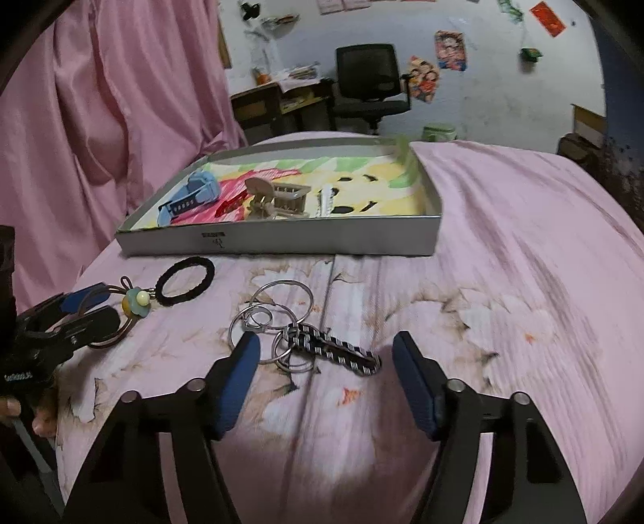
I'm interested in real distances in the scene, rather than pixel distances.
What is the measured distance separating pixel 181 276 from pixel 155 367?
87 mm

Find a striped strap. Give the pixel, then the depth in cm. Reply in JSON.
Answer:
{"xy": [342, 353], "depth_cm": 12.4}

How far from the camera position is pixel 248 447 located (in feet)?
0.31

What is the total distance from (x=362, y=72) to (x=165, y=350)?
1.93 metres

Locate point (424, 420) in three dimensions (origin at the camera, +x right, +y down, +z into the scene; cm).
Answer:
(3.3, 4.9, 6.6)

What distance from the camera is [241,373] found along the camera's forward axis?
8.8 centimetres

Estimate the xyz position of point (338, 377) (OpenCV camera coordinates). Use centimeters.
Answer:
(0.7, 5.2, 11.6)

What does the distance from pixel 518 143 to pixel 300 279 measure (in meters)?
2.40

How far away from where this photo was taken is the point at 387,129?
5.761 ft

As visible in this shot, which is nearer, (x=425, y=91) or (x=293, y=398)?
(x=293, y=398)

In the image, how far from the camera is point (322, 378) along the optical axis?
116 mm

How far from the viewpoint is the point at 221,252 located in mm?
203

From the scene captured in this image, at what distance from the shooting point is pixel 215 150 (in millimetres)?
859

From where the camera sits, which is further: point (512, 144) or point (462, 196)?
point (512, 144)

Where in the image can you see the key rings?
(278,319)

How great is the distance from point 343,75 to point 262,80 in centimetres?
58.2

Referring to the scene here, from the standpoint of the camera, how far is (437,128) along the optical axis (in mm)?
1443

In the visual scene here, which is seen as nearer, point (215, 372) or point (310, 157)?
point (215, 372)

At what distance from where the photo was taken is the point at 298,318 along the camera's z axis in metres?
0.15
